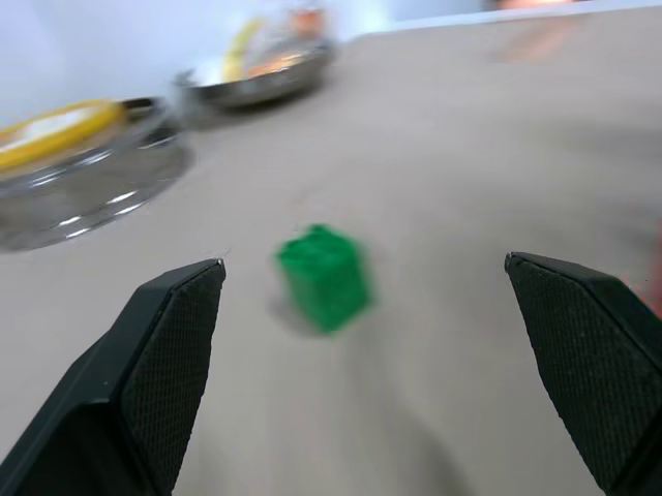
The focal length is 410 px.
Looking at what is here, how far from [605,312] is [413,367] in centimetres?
10.6

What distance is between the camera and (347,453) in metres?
0.145

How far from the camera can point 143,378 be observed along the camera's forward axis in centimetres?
6.1

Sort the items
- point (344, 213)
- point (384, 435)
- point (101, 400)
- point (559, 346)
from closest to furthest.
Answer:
point (101, 400)
point (559, 346)
point (384, 435)
point (344, 213)

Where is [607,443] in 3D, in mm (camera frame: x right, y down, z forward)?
(46, 32, 66)

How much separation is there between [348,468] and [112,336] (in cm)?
10.6

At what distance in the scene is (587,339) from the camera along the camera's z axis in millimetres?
71

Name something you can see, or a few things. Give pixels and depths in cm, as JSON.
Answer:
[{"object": "green cube", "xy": [326, 277], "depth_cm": 17.8}]

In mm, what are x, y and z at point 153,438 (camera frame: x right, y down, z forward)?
(-28, 30, 63)

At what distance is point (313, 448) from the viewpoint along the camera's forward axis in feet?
0.485

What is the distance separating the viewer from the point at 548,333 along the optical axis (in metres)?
0.084

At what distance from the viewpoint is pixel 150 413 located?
6.3 centimetres

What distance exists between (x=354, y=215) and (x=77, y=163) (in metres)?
0.239

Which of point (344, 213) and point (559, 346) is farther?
point (344, 213)

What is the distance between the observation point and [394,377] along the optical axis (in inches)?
6.49

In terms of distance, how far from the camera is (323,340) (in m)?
0.191

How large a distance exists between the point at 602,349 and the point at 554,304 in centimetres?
1.6

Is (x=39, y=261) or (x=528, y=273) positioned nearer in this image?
(x=528, y=273)
